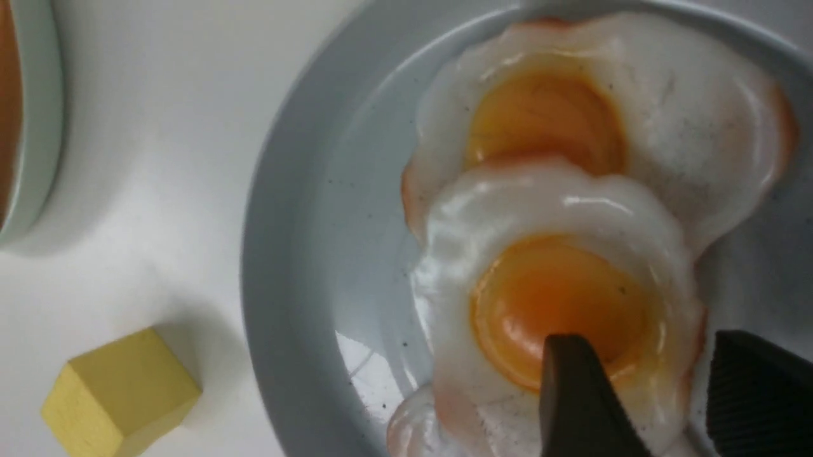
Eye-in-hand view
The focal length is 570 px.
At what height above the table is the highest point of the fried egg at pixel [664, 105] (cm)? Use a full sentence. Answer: The top of the fried egg at pixel [664, 105] is 1.5 centimeters above the table.
